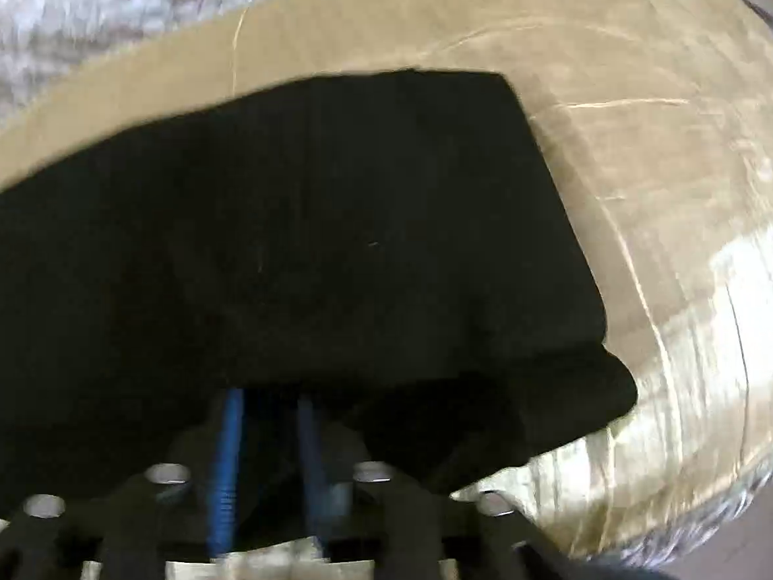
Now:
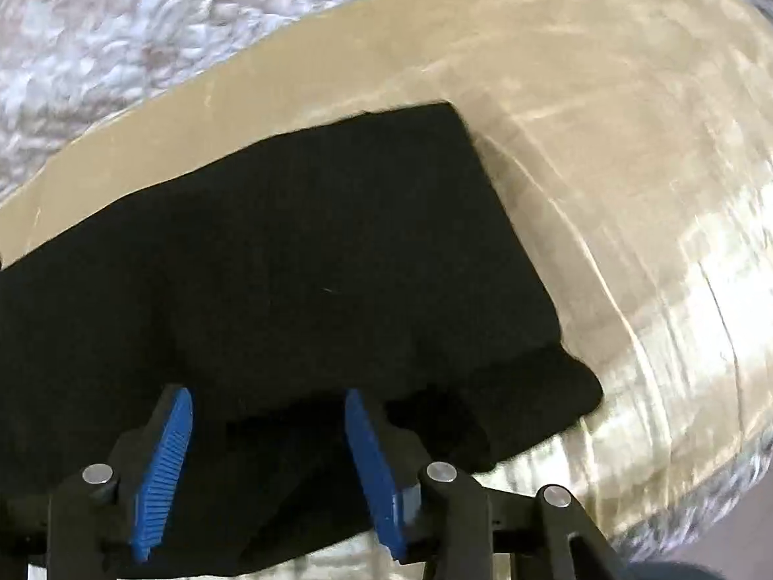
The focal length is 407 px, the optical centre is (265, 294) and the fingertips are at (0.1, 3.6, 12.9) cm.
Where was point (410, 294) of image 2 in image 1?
[457, 265]
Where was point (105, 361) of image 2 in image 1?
[98, 301]
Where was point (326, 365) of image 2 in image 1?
[354, 334]
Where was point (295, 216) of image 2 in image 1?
[333, 163]
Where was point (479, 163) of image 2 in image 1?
[532, 139]
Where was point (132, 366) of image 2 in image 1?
[133, 312]
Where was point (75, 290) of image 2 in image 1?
[72, 219]
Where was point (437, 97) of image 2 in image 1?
[486, 68]
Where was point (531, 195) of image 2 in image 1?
[577, 186]
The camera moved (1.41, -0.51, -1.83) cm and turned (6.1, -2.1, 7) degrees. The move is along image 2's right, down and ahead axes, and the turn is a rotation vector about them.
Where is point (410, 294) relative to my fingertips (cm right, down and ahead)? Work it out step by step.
Match in image 1: (457, 265)
Lens distortion: too large to triangulate
Depth ≈ 14.2 cm
Right of the camera ≈ 5.3 cm
Down from the camera ≈ 0.0 cm
Offset = (right, down, depth) − fingertips = (5.3, 0.0, 14.2) − (0.1, 3.6, 12.9) = (5.2, -3.6, 1.3) cm
Between the fingers? no
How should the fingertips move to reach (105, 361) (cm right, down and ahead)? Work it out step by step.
Match in image 1: (98, 301)
Lens distortion: too large to triangulate
Depth ≈ 19.3 cm
Right of the camera ≈ -8.1 cm
Down from the camera ≈ 3.4 cm
Offset = (right, down, depth) − fingertips = (-8.1, 3.4, 19.3) − (0.1, 3.6, 12.9) = (-8.2, -0.2, 6.4) cm
Between the fingers? no
